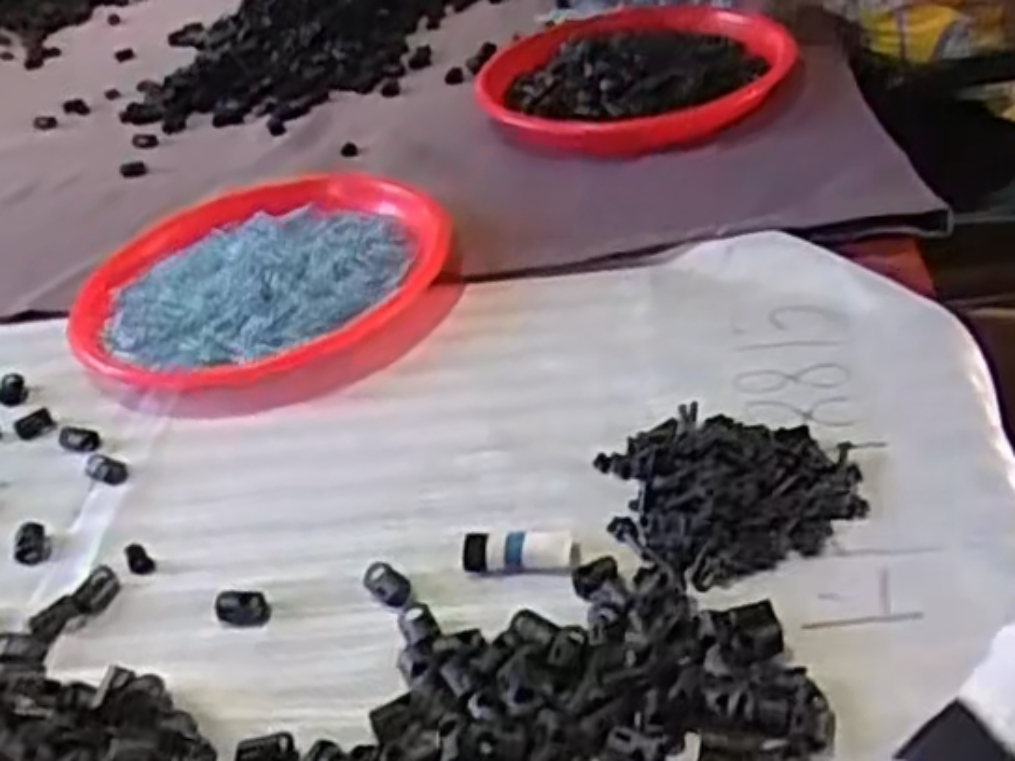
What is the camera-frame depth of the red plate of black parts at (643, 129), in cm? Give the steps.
Edges: (477, 105), (800, 50)
Physical size across the line of sight ~ 23.7 cm
Apparent size = sqrt((800 - 477)**2 + (105 - 50)**2) = 328 px
Focal length ~ 1180 px
Distance from the camera = focal length * physical size / apparent size = 1180 * 23.7 / 328 = 85.3 cm
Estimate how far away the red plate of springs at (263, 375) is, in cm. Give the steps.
Edges: (66, 343), (455, 250)
Physical size across the line of sight ~ 24.4 cm
Apparent size = sqrt((455 - 66)**2 + (343 - 250)**2) = 400 px
Distance from the camera = focal length * physical size / apparent size = 1180 * 24.4 / 400 = 72.0 cm
